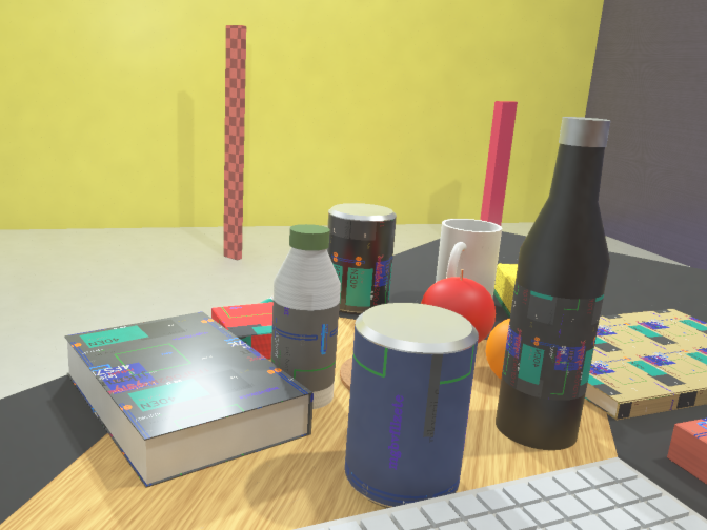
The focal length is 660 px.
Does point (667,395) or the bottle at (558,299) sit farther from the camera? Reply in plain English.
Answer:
In terms of distance to the camera, between point (667,395) and the bottle at (558,299) the larger belongs to point (667,395).
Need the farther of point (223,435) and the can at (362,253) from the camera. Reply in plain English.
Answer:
Seen from the camera, of point (223,435) and the can at (362,253) the further one is the can at (362,253).
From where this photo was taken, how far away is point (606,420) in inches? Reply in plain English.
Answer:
From where the picture was taken, point (606,420) is about 20.8 inches away.
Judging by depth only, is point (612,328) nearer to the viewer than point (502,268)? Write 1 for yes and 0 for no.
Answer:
1
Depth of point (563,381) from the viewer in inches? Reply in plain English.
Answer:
Judging by eye, point (563,381) is 18.2 inches from the camera.
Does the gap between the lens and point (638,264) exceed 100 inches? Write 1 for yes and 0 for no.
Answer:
0
